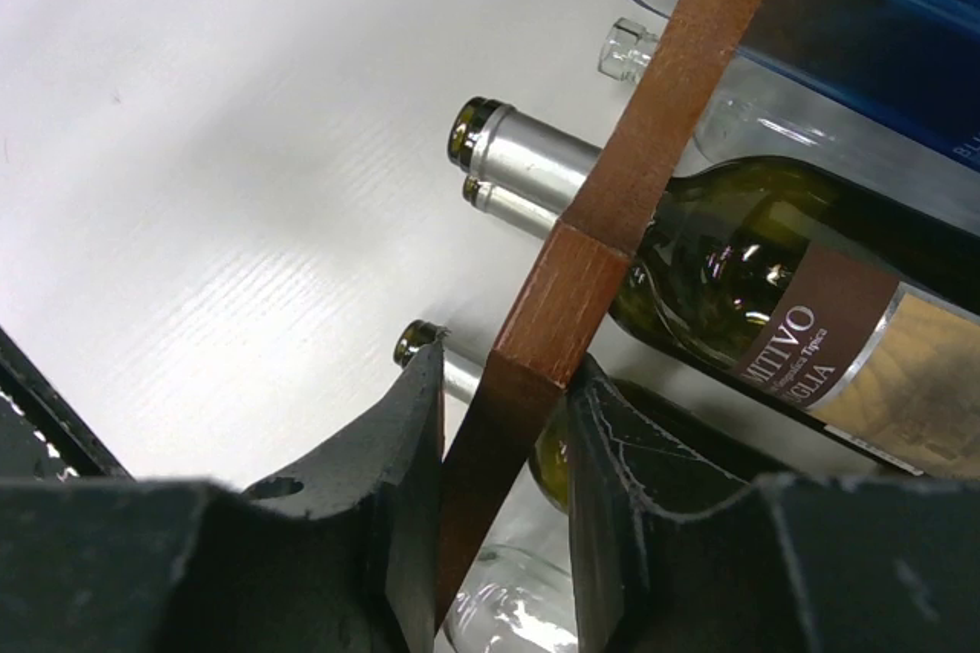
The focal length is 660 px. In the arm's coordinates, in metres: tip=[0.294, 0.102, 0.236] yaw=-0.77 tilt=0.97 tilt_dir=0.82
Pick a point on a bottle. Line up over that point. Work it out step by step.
Bottle: pixel (893, 331)
Going straight down, the gripper lands at: (507, 362)
Error right in the image: about 0.110 m
Error up in the image: about 0.008 m
Image right, in the arm's axes = (cos(yaw), sin(yaw)) = (cos(-0.77), sin(-0.77)) = (0.718, -0.696)
Image up, in the arm's axes = (-sin(yaw), cos(yaw)) = (0.696, 0.718)
Move = error right * image right + error up * image up = 0.110 * (0.718, -0.696) + 0.008 * (0.696, 0.718) = (0.085, -0.071) m
Goal = tip + move = (0.294, 0.102) + (0.085, -0.071) = (0.379, 0.031) m
Length of the move = sqrt(0.085^2 + (-0.071)^2) = 0.111 m
Lined up before moving (within 0.02 m)? 0.111 >= 0.02, so no
